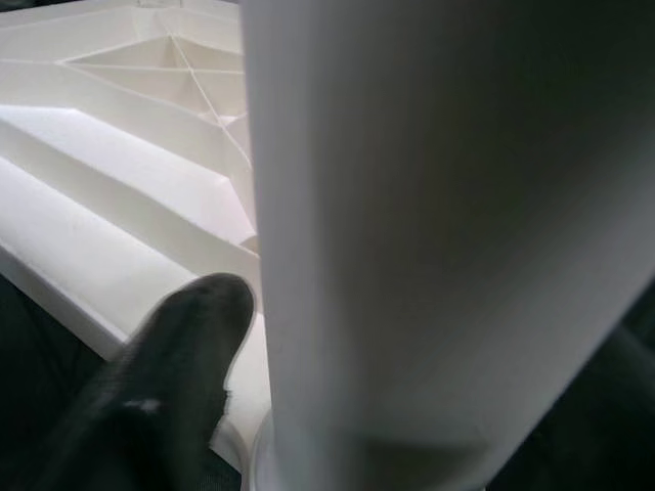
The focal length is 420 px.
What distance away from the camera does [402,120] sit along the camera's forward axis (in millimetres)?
45

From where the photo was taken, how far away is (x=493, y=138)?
0.043 m

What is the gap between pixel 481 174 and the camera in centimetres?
4.4

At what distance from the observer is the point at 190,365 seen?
0.205 feet

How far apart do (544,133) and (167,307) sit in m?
0.056

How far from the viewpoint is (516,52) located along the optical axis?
0.130 feet

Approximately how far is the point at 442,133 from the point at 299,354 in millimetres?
41

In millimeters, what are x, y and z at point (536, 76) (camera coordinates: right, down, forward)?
(21, -16, 41)

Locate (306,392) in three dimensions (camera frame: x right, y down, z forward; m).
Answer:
(-0.004, 0.025, 0.067)

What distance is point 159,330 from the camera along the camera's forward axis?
0.062m

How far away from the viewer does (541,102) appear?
0.041 m

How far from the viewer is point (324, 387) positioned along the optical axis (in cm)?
6.7

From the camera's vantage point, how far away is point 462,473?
6.5cm

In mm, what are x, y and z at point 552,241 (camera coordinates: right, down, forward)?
(26, 0, 48)

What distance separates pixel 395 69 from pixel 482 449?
0.056 metres

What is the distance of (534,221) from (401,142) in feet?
0.058
